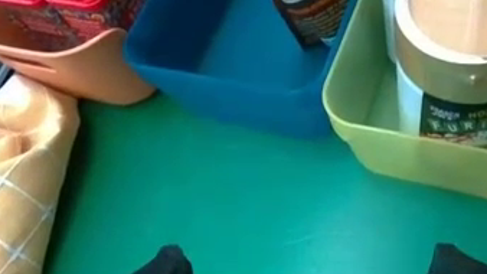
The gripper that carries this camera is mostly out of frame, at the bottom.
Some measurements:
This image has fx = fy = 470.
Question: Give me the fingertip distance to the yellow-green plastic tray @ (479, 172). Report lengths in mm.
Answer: 140

